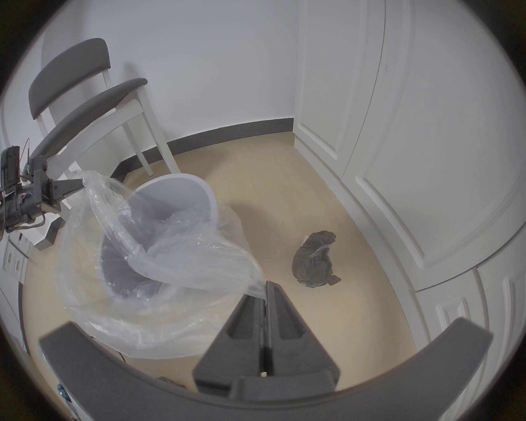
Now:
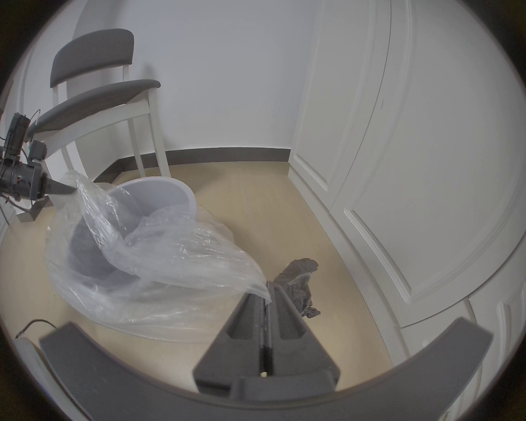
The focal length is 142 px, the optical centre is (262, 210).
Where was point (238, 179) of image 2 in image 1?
[244, 158]
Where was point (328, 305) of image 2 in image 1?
[347, 272]
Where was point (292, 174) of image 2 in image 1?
[298, 144]
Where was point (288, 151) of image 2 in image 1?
[291, 120]
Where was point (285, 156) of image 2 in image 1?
[289, 125]
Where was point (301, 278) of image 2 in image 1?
[321, 250]
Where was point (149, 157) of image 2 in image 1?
[151, 152]
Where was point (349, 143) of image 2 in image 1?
[356, 109]
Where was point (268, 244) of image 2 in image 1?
[284, 218]
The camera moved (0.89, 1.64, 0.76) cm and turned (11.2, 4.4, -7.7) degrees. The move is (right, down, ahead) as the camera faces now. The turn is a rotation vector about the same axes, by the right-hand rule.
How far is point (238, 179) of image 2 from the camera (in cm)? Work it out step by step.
Match in image 1: (244, 158)
Lens distortion: small
With the camera's turn undone = (244, 158) rotated by (-11.2, -4.4, 7.7) degrees = (239, 185)
Disparity in y = 185 - 179 = 6 px, too small to triangulate
Depth: about 70.4 cm
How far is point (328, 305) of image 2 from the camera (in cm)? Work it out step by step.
Match in image 1: (347, 272)
Lens distortion: too large to triangulate
Depth: about 30.4 cm
